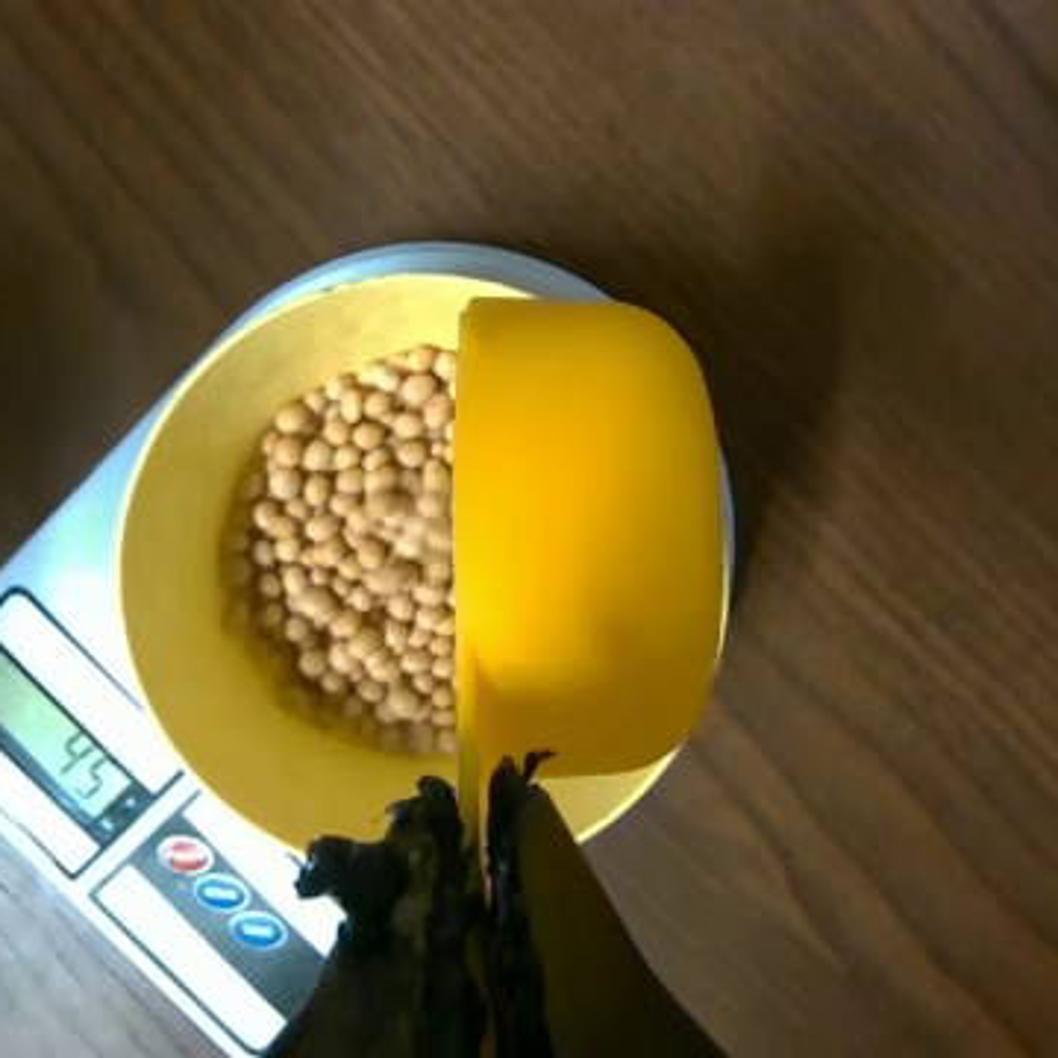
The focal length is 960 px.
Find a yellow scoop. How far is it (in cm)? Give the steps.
Pixel: (589, 515)
Endpoints: (592, 304), (592, 777)
Span in pixels = 777 - 304 = 473 px
Actual span: about 5.8 cm
Distance = focal length * actual span / span in pixels = 960 * 5.8 / 473 = 11.8 cm
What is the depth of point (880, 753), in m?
0.27
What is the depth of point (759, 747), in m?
0.27
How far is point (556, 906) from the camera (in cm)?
6.9
